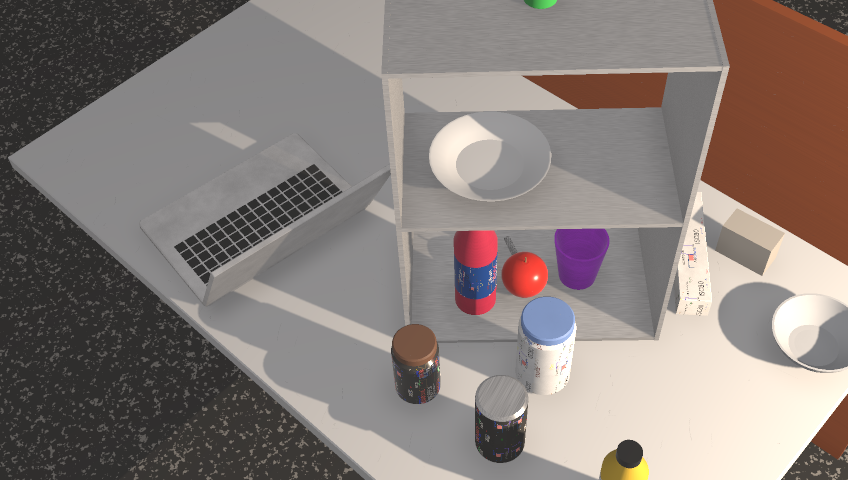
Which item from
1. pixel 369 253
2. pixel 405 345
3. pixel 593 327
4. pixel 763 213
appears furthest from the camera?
pixel 763 213

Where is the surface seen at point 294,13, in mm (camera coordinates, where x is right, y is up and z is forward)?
(-243, 425, 1937)

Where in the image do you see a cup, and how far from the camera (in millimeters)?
(581, 249), 1526 millimeters

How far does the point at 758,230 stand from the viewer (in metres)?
1.502

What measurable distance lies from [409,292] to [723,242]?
0.479 metres

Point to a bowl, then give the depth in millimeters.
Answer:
(813, 332), 1456 millimeters

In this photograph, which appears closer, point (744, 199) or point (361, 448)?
point (361, 448)

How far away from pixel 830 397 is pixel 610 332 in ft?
1.000

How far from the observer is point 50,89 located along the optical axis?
289.2 centimetres

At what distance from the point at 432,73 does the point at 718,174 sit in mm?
937

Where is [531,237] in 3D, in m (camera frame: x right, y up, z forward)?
(0.164, 0.004, 1.577)

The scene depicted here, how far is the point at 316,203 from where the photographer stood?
1.628m

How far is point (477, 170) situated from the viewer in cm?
131.8

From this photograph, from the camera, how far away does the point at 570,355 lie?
1.360 metres

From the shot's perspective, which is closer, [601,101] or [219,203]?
[219,203]

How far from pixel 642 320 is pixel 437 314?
11.57 inches

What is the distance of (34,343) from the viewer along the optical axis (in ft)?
7.763

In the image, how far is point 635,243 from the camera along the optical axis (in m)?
1.563

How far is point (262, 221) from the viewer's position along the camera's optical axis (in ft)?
5.284
